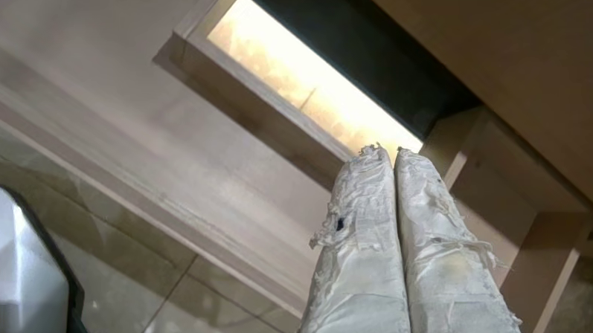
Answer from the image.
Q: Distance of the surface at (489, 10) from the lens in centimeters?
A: 47 cm
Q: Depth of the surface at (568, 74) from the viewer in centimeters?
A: 47 cm
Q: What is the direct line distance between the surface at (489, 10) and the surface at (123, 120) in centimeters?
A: 45 cm
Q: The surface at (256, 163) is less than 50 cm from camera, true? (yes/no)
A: No
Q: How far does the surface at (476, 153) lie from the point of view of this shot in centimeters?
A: 76 cm
